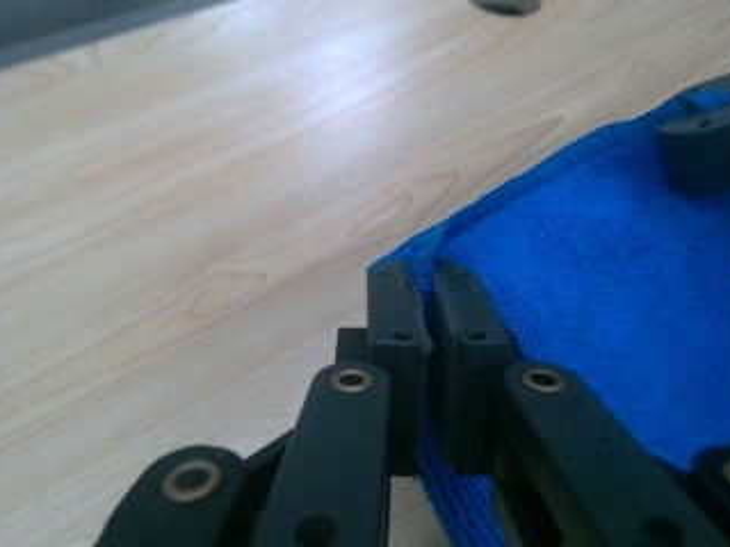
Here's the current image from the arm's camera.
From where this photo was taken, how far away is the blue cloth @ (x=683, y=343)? 0.140 m.
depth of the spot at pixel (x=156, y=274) 0.191 m.
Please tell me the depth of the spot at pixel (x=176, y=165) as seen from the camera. 0.223 m.
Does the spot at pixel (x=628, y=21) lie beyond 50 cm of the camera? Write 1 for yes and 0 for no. 0
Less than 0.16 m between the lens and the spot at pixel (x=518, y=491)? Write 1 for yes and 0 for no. 1
